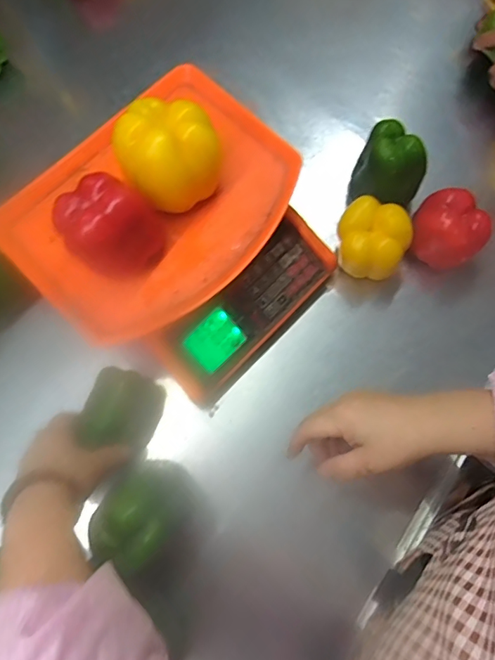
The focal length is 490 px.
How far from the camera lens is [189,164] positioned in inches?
16.97

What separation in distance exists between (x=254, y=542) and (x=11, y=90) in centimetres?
68.5

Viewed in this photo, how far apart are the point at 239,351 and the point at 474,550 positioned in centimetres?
30.6

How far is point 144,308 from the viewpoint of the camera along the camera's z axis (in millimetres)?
471

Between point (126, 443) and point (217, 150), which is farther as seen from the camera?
point (126, 443)

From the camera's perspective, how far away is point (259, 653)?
20.56 inches

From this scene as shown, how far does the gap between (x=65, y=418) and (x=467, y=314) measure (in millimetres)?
491

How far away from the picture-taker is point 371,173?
0.551 meters

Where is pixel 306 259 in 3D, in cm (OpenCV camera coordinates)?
(6.7, -8.2, 54.8)

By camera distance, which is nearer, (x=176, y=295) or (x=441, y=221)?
(x=176, y=295)

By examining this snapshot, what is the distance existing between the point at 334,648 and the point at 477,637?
0.385m

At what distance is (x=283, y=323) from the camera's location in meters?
0.566

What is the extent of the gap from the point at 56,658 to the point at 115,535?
0.159 m

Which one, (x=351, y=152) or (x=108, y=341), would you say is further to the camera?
(x=351, y=152)

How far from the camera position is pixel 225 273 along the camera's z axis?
481 mm

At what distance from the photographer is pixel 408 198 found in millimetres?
582

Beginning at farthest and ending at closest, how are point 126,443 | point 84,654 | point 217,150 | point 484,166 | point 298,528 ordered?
point 484,166 → point 298,528 → point 126,443 → point 217,150 → point 84,654

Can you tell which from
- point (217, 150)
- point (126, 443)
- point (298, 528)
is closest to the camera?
point (217, 150)

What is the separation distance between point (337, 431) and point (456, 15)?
62.1 cm

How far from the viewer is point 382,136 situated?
0.524 metres

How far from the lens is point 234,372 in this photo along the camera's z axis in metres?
0.549

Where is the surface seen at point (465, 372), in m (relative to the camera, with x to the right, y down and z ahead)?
(0.262, 0.049, 0.581)

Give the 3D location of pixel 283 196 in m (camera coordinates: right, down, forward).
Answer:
(0.037, -0.138, 0.490)
